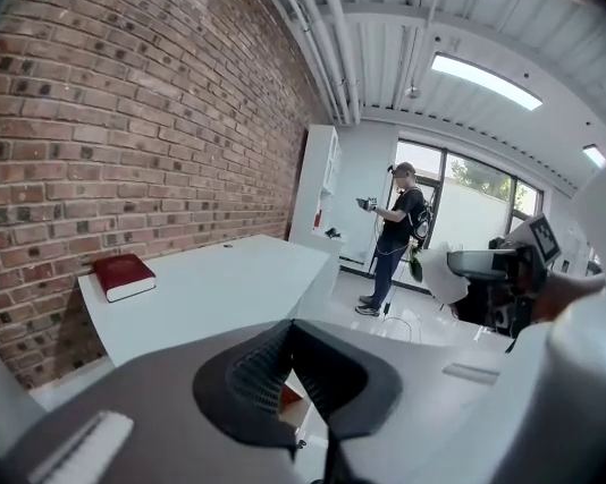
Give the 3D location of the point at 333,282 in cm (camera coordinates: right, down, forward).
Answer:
(33.4, 45.4, 186.7)

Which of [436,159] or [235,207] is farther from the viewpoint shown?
[436,159]

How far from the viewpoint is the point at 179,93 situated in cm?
46.1

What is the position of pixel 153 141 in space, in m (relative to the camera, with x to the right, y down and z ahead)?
(-0.558, -0.382, 0.454)

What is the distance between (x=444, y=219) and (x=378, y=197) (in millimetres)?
1395

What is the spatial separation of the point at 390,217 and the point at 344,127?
223.2 centimetres

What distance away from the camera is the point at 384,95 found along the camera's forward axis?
6.716 ft

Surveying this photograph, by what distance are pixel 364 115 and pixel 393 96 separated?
598 mm

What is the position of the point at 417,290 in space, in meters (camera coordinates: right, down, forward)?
(2.073, 0.890, 2.771)

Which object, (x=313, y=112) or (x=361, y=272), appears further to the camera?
(x=361, y=272)

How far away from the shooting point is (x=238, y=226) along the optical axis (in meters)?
1.121

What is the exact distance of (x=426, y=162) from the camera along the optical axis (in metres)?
2.666

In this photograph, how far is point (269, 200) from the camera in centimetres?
142.9

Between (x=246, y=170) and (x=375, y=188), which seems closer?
(x=246, y=170)

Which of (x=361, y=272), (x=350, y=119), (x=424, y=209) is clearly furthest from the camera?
(x=361, y=272)

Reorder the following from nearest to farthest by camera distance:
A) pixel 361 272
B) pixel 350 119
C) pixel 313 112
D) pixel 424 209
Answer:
1. pixel 424 209
2. pixel 313 112
3. pixel 350 119
4. pixel 361 272

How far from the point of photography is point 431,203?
2743mm

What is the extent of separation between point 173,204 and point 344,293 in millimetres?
2250

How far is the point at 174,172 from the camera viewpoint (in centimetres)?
58.5

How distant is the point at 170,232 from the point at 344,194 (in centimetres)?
272.6

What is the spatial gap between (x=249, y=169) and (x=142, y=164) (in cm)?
68.2

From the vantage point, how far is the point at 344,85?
1.638 meters

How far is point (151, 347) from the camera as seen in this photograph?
25.2 cm
